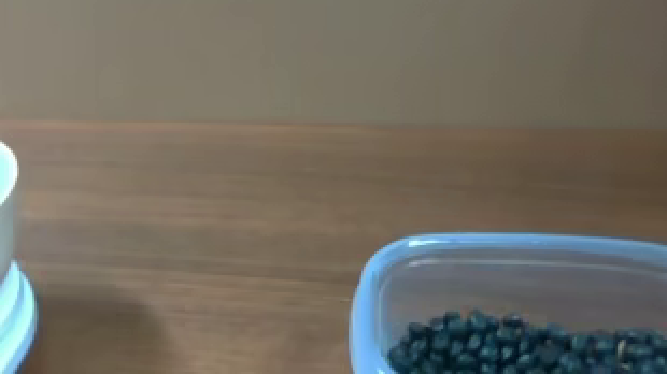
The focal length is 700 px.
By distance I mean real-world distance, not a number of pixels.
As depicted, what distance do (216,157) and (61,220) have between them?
5.62 inches

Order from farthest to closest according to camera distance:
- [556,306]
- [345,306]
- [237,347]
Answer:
1. [345,306]
2. [237,347]
3. [556,306]

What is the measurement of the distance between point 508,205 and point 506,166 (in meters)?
0.06

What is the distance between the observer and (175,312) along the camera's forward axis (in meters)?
0.40

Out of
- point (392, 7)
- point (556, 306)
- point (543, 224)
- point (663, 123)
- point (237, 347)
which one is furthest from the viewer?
point (663, 123)

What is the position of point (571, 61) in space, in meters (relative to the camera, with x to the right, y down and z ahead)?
(0.195, -0.106, 0.601)

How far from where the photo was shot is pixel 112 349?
14.85 inches

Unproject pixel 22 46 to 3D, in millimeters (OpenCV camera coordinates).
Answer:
(-291, -132, 616)

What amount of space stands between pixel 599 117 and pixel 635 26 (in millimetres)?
81

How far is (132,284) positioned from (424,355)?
19.2 cm

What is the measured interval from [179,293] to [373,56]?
28.7 centimetres

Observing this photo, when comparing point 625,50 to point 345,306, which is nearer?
point 345,306

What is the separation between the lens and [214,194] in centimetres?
52.5

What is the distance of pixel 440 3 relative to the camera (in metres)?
0.58

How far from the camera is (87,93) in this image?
2.088 feet

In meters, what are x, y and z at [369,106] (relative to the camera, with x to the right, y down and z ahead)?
(0.030, -0.073, 0.630)

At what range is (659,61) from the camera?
597 mm

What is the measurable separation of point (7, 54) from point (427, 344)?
492 millimetres

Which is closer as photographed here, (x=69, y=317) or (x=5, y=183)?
(x=5, y=183)

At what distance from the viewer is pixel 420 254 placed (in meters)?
0.34

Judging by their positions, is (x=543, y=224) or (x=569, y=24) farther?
(x=569, y=24)

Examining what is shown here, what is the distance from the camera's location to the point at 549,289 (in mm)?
345

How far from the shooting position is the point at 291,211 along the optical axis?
50.5cm
